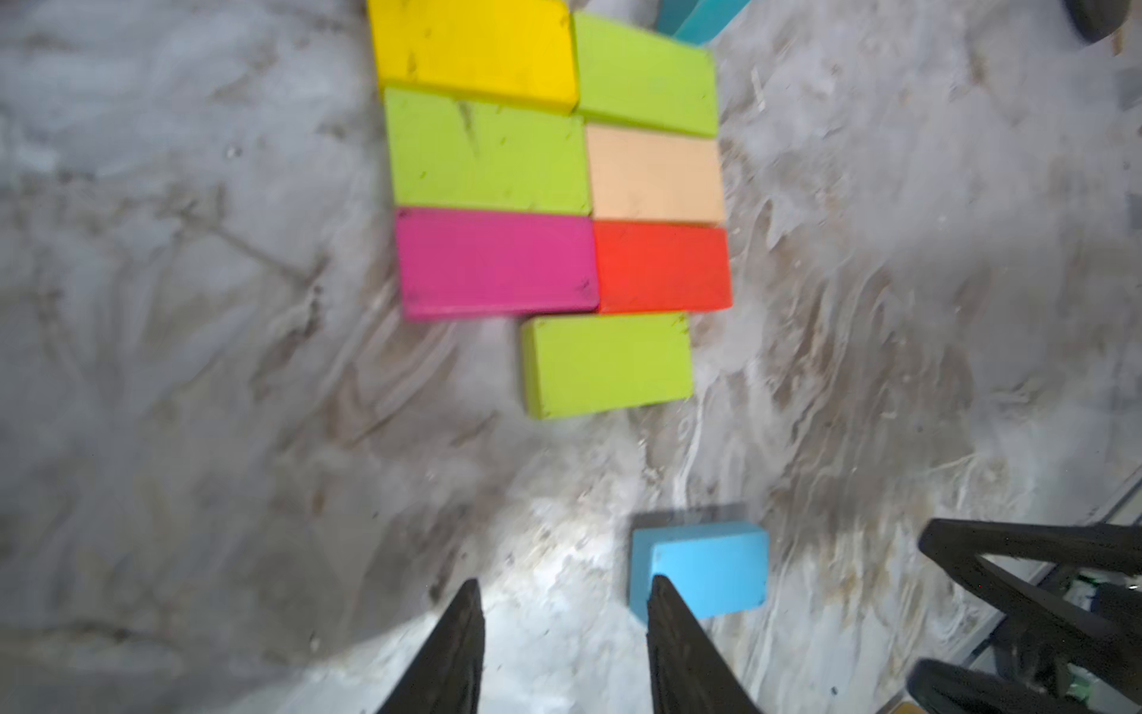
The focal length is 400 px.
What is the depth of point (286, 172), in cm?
11.0
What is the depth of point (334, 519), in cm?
11.3
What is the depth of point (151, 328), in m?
0.098
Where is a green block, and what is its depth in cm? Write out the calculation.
Pixel: (473, 154)
Edges: (389, 146), (585, 156)
Span in pixels = √((585 - 389)² + (156 - 146)²) = 196 px
True span ≈ 5.9 cm
Distance from the camera = focal length · true span / span in pixels = 400 · 5.9 / 196 = 12.0 cm
